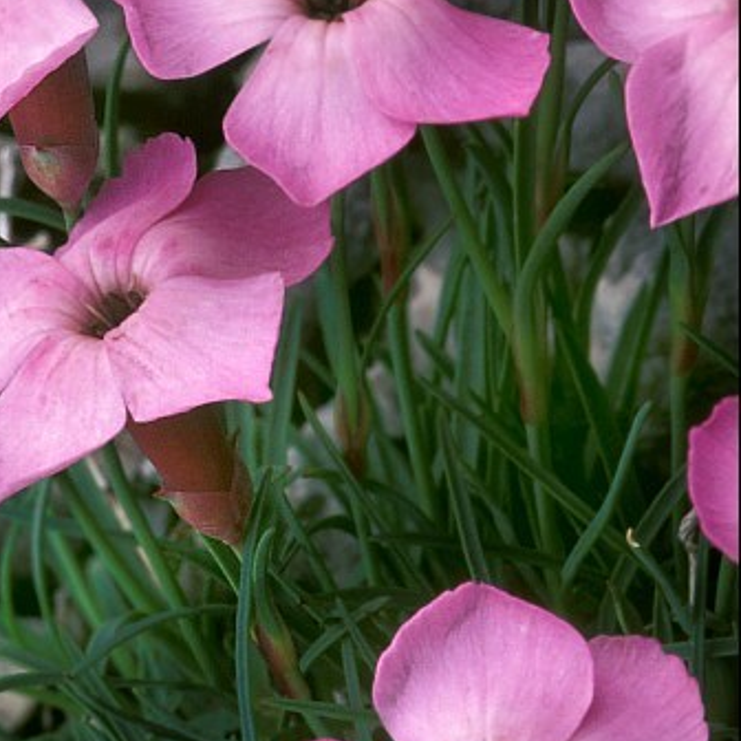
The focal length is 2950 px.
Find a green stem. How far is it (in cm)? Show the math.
Position in the image: (468, 230)
Edges: (426, 129), (510, 338)
Size in pixels = sqrt((510 - 426)^2 + (338 - 129)^2) = 225 px
Real size: about 1.5 cm
Depth = focal length * real size / size in pixels = 2950 * 1.5 / 225 = 19.7 cm
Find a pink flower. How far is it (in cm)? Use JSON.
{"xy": [334, 5], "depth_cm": 17.1}
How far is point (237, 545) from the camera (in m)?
0.182
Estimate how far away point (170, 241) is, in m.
0.172
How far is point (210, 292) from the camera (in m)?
0.167
